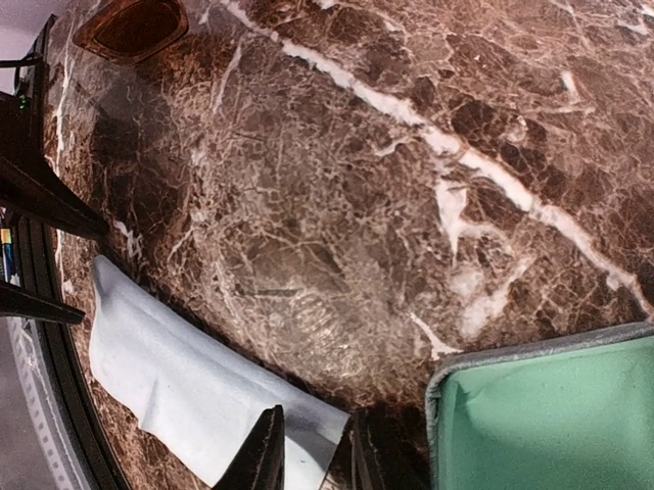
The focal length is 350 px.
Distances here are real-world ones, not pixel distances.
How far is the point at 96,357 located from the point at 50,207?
0.09 m

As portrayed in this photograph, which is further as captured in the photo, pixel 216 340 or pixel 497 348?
pixel 216 340

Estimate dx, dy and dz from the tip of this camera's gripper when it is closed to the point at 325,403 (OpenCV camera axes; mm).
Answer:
(2, -3, 8)

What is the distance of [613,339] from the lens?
0.06 meters

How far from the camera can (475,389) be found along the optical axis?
3.12 inches

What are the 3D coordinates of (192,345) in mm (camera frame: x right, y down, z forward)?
(-47, 38, 123)

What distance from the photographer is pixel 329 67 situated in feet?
0.37

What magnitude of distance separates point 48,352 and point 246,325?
18.5 cm

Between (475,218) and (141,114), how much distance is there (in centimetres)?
16.3

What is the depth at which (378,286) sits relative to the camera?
0.324 ft

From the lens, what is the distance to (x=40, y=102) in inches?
9.75

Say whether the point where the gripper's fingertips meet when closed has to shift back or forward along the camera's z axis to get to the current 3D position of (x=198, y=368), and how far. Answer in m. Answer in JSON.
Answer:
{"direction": "forward", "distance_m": 0.027}

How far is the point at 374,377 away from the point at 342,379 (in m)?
0.01

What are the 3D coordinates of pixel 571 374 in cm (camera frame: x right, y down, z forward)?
(6.4, 3.3, 6.9)

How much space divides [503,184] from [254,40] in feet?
0.37

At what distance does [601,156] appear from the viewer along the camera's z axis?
0.07 metres

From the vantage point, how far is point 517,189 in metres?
0.08

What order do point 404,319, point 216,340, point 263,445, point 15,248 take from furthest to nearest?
point 15,248, point 216,340, point 404,319, point 263,445

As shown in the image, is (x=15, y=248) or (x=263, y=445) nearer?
(x=263, y=445)

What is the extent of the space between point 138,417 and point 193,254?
0.09 metres

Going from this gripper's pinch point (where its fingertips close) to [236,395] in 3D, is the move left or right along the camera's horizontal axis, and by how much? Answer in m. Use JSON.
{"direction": "left", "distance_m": 0.029}

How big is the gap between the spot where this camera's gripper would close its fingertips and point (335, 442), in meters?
0.01

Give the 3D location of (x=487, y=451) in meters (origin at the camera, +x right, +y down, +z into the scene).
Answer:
(0.046, 0.055, 0.075)

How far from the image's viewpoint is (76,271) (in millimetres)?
173

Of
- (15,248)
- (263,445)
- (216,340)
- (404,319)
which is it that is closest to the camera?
(263,445)

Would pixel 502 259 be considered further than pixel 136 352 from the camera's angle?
No

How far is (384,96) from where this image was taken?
10.3 centimetres
